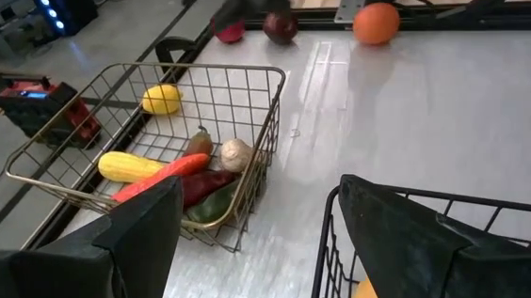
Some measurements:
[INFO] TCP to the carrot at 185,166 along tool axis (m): 0.251
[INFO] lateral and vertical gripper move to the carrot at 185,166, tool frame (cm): 7.1 to the left / 11.0 down
